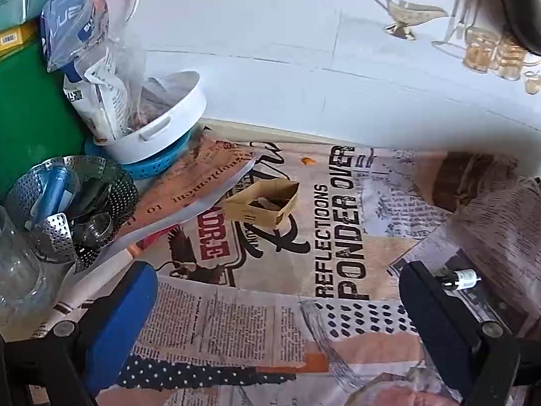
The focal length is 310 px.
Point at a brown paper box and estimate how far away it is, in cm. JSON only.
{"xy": [237, 208], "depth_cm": 41.8}
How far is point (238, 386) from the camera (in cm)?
25.4
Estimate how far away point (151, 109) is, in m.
0.412
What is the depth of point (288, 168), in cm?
52.1
